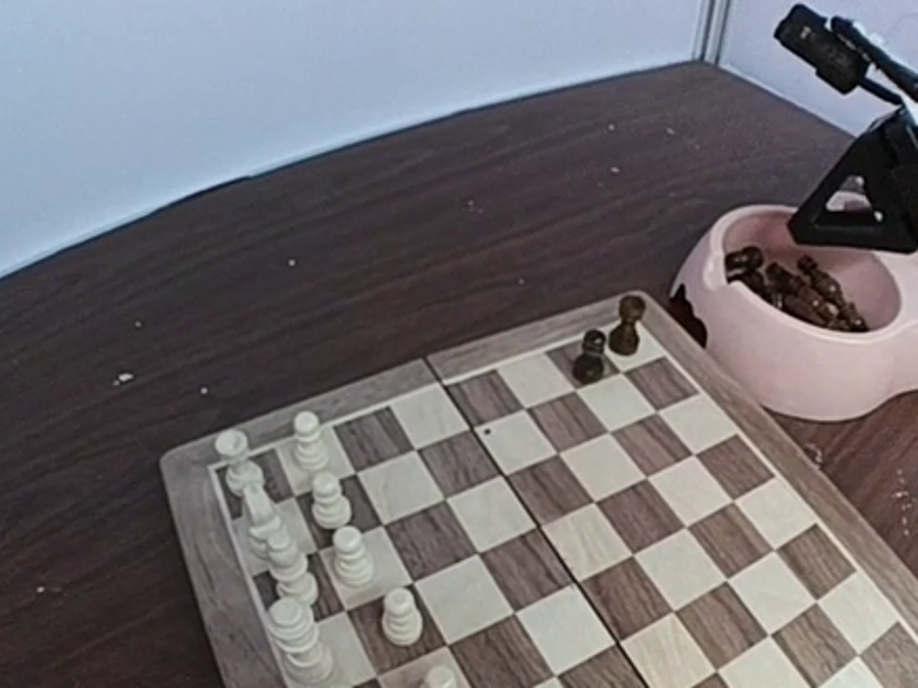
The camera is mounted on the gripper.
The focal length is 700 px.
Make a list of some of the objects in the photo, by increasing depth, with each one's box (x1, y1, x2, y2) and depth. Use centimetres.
- white chess piece: [268, 598, 335, 686], 21.6 cm
- white chess piece: [266, 527, 320, 606], 24.5 cm
- white chess piece: [383, 588, 422, 646], 25.3 cm
- white chess piece: [243, 483, 284, 560], 26.3 cm
- white chess piece: [332, 525, 374, 588], 27.2 cm
- white chess piece: [215, 431, 263, 496], 28.8 cm
- white chess piece: [312, 471, 351, 531], 29.0 cm
- white chess piece: [293, 412, 328, 475], 30.9 cm
- dark brown chess piece: [573, 330, 606, 383], 35.4 cm
- dark brown chess piece: [609, 295, 646, 356], 36.4 cm
- dark brown chess piece: [726, 245, 763, 280], 42.1 cm

